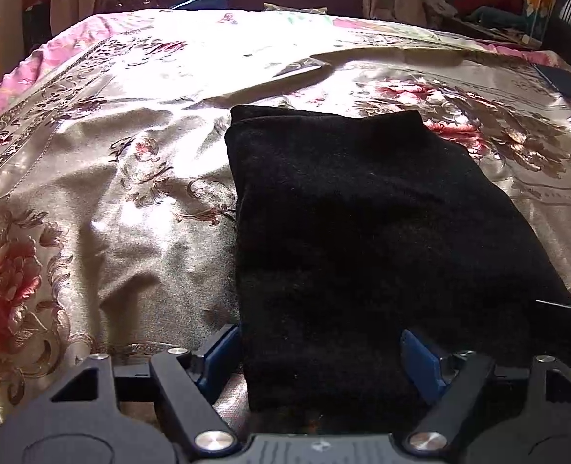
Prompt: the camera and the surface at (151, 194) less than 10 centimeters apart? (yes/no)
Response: no

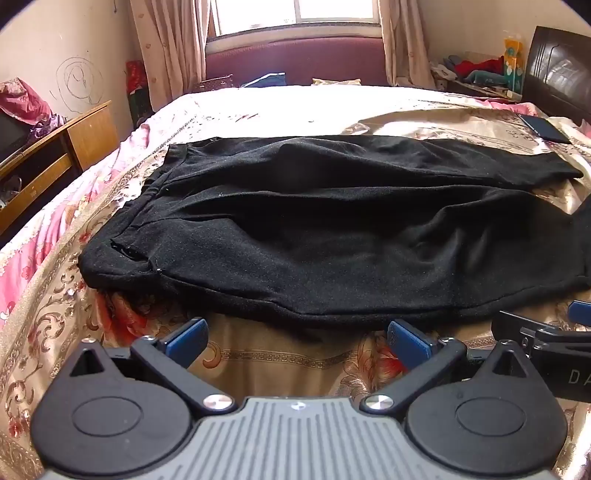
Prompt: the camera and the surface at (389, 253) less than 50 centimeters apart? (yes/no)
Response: yes

